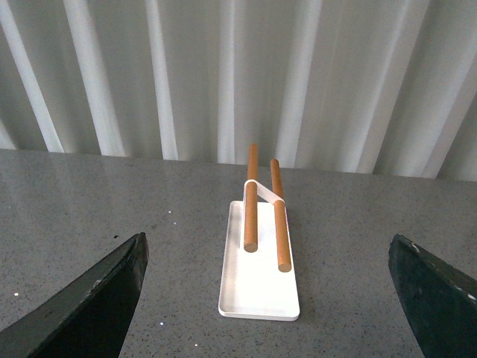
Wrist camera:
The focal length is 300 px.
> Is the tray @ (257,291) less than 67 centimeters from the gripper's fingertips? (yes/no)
yes
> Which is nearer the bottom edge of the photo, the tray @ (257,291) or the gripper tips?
the tray @ (257,291)
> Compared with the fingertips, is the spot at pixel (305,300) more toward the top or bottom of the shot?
bottom
